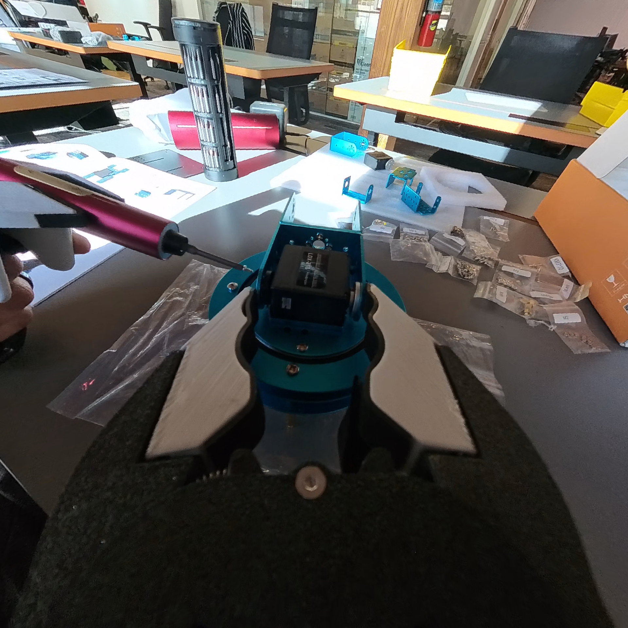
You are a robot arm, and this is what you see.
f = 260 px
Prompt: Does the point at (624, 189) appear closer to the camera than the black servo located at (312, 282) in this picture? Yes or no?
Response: no

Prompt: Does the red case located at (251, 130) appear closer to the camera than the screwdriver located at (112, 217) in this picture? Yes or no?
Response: no

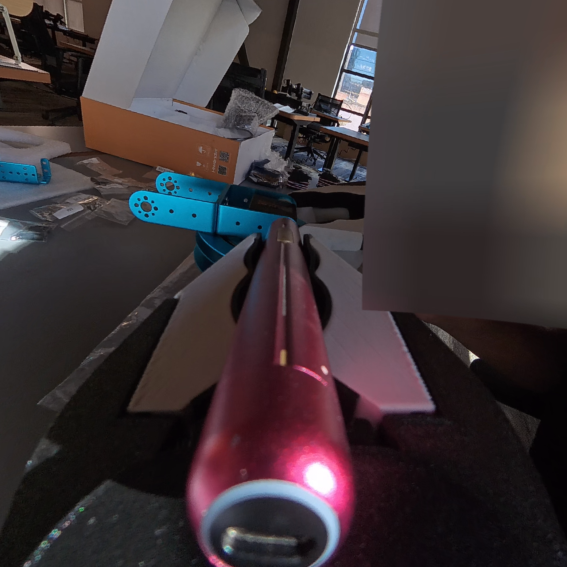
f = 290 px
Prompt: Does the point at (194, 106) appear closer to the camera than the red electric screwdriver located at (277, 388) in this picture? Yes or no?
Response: no

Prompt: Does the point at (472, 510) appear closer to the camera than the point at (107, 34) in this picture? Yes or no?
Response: yes

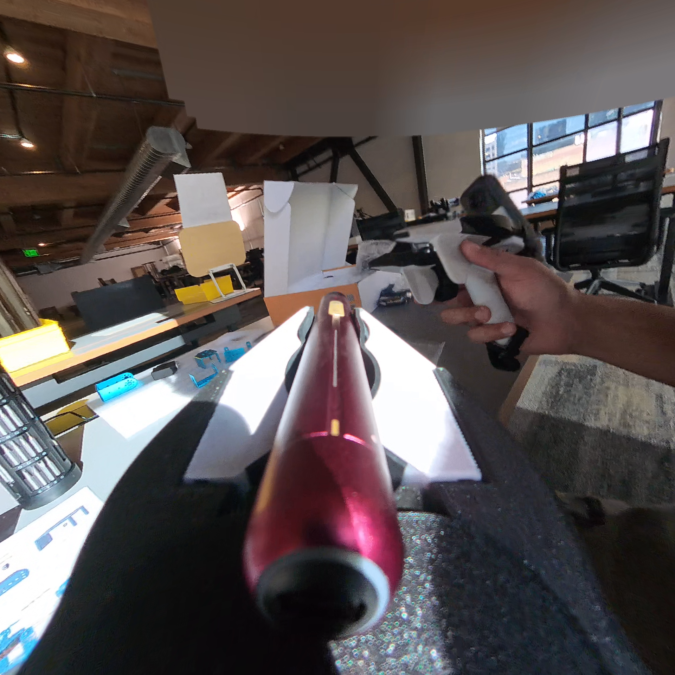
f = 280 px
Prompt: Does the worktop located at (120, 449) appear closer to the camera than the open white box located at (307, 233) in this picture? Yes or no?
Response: yes

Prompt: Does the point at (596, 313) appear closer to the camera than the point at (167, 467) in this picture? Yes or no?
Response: no

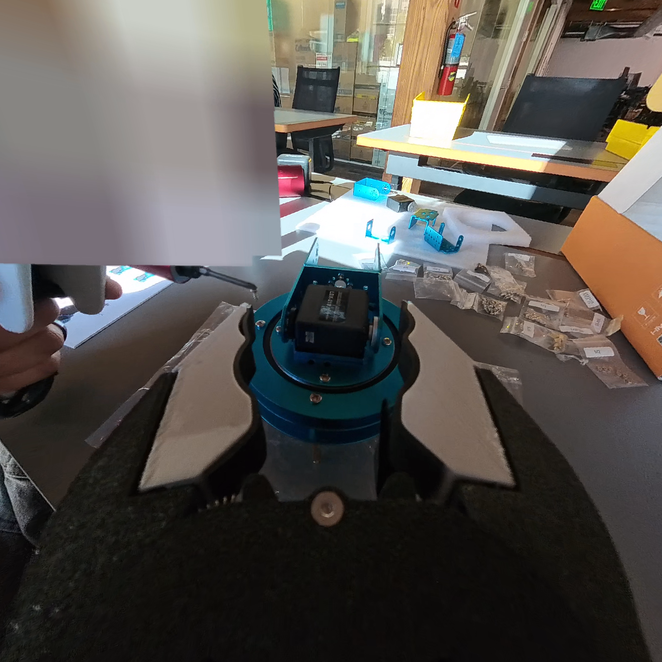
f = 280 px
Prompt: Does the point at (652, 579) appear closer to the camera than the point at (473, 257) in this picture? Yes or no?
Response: yes

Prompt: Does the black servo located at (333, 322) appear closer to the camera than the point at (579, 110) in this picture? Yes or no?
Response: yes

